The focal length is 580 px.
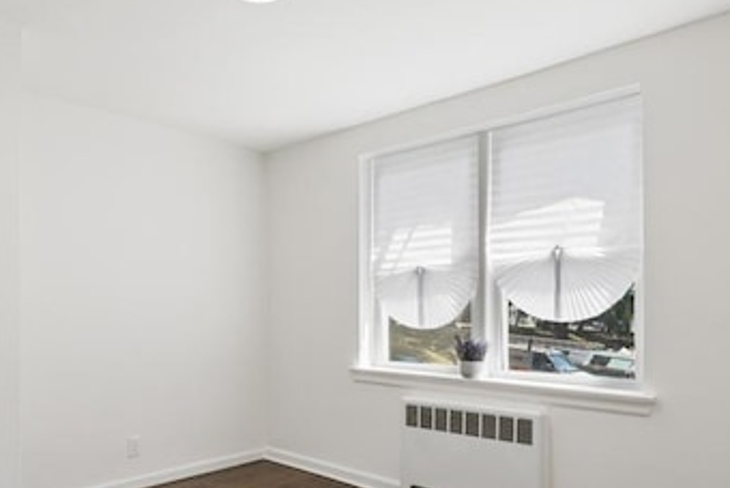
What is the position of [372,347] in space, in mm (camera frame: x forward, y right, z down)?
(4111, 39, 747)

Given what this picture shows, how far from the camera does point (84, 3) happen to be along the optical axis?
2.50m

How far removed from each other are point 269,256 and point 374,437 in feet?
5.61

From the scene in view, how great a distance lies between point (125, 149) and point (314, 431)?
2389mm

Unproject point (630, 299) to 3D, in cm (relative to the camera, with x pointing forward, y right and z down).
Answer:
(301, 130, 29)

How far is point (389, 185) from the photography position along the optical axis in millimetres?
4132

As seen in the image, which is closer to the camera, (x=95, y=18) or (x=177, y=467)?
(x=95, y=18)

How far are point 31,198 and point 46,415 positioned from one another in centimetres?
131

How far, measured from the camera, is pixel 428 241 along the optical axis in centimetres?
388

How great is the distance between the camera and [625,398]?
2825mm

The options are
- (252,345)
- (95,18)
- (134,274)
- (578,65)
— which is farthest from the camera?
(252,345)

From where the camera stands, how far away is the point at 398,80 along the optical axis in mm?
3423

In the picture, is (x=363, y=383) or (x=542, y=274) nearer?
(x=542, y=274)

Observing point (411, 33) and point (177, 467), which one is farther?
point (177, 467)

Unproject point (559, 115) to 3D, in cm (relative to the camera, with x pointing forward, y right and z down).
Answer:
(334, 102, -67)

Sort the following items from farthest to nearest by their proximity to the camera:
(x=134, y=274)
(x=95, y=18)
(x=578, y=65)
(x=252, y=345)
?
(x=252, y=345), (x=134, y=274), (x=578, y=65), (x=95, y=18)

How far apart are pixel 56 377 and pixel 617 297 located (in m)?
3.21

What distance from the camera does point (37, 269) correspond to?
336cm

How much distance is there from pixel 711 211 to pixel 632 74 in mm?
769

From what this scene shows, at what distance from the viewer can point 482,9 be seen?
2.68 meters

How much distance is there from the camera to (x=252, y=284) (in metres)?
4.62

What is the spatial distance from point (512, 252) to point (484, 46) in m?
1.13

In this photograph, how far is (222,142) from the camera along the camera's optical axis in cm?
451
